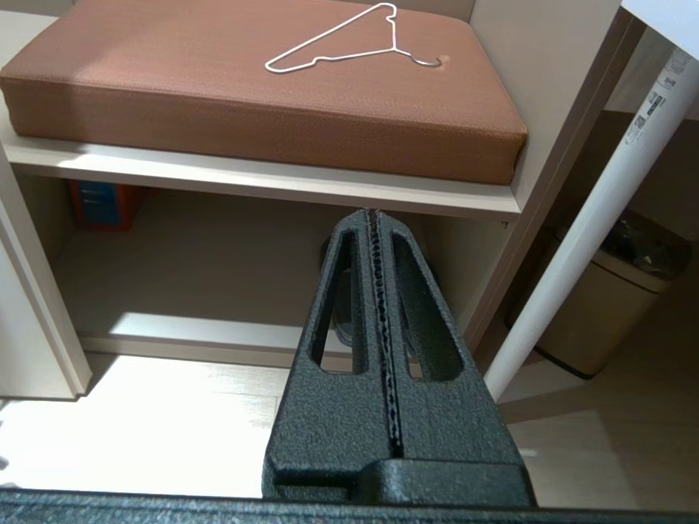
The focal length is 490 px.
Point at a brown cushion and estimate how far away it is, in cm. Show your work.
Location: (141, 73)
Edge pixels: (22, 50), (510, 100)
Size in pixels = sqrt((510 - 22)^2 + (100 - 50)^2) = 491 px
Actual size: about 66.0 cm
Depth = focal length * actual size / size in pixels = 490 * 66.0 / 491 = 65.9 cm
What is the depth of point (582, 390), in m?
0.938
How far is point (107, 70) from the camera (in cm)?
60.9
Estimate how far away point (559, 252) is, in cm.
59.1
